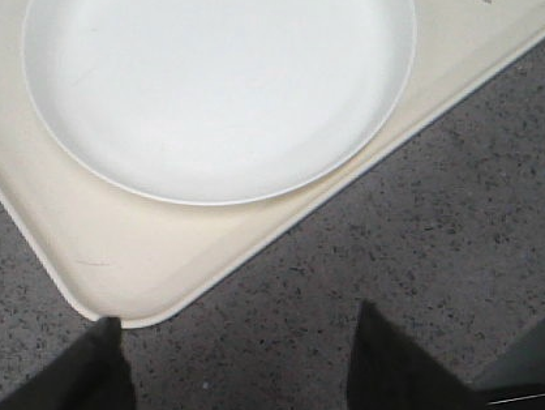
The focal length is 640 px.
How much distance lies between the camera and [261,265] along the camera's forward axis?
0.278 m

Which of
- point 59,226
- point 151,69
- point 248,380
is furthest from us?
point 151,69

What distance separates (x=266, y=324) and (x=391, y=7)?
16.3 centimetres

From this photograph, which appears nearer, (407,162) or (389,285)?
(389,285)

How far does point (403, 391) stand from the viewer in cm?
9.5

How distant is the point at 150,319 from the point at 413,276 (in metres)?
0.113

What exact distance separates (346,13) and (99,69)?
4.93 inches

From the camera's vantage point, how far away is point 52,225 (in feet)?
0.933

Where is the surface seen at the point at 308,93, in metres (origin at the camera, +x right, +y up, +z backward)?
(0.017, 0.053, -0.307)

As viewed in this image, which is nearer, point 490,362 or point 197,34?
point 490,362

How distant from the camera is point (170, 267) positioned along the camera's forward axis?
27.7 centimetres

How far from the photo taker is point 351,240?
0.282 meters

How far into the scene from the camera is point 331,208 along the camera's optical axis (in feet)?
0.946

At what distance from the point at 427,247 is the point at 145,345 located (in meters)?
0.128

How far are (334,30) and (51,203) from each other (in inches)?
6.28

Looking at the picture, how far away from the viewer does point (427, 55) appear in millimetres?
316

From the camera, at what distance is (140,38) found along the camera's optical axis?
12.63 inches

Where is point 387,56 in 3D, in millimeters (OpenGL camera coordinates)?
(54, 70, -307)

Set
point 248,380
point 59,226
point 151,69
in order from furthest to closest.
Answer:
point 151,69, point 59,226, point 248,380

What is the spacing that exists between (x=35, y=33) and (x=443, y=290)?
0.224 meters

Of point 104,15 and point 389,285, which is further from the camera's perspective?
point 104,15

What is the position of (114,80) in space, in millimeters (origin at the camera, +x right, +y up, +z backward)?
(-77, 61, -311)

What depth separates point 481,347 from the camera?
0.264m
